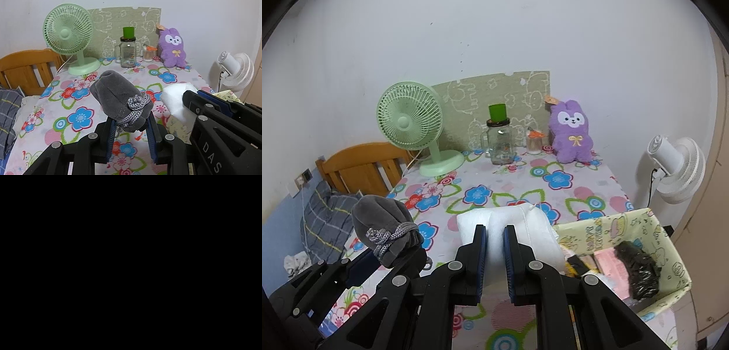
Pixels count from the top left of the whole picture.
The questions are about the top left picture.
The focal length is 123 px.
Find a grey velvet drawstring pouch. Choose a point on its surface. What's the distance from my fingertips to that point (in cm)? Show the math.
Where the fingertips would meet: at (129, 113), depth ≈ 13.1 cm
Grey velvet drawstring pouch: at (117, 95), depth ≈ 9.1 cm
Ahead = object depth - fingertip depth = 9.1 - 13.1 = -4.0 cm
Right of the fingertips ≈ -0.9 cm
Down from the fingertips ≈ -2.4 cm
Distance = sqrt(ahead^2 + right^2 + down^2) = sqrt((-4.0)^2 + (-0.9)^2 + (-2.4)^2) = 4.8 cm
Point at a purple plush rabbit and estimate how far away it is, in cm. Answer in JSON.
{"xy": [173, 50], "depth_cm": 56.4}
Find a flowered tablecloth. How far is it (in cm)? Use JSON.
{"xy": [81, 117], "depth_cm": 33.4}
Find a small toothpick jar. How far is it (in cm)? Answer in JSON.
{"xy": [148, 54], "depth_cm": 62.4}
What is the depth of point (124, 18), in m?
0.589
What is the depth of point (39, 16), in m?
0.505
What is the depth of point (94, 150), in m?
0.068
